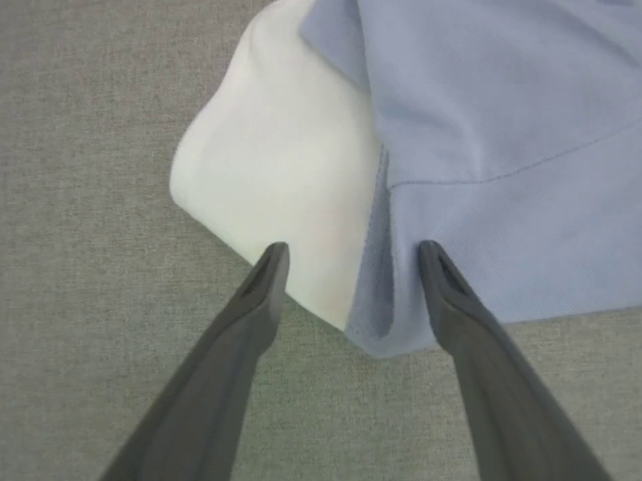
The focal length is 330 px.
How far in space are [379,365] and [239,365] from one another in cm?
6.8

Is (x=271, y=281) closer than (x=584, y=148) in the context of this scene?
Yes

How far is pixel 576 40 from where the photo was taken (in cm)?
12.2

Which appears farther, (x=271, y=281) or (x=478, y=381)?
(x=271, y=281)

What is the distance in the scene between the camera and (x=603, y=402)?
0.397 ft

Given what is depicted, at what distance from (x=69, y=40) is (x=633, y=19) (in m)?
0.237

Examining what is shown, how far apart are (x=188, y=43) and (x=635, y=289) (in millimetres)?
205

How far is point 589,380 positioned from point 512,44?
13.5cm

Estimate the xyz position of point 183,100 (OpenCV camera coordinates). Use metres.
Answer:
(-0.054, -0.055, 0.131)

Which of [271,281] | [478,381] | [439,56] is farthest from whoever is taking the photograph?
[439,56]

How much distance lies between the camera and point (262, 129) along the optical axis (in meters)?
0.126

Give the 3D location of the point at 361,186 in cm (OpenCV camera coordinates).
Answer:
(1.5, -2.1, 12.6)

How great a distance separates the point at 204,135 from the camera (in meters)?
0.127

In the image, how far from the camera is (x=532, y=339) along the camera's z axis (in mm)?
124

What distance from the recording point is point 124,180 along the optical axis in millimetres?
131

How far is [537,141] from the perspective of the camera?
0.411 feet

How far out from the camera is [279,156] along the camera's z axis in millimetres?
125

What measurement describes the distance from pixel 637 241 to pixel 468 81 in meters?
0.093

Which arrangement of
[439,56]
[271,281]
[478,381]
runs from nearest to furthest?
1. [478,381]
2. [271,281]
3. [439,56]

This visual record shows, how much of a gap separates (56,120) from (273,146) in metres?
0.090

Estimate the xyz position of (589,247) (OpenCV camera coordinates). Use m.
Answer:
(0.105, 0.003, 0.123)

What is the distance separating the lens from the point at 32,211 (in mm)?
133
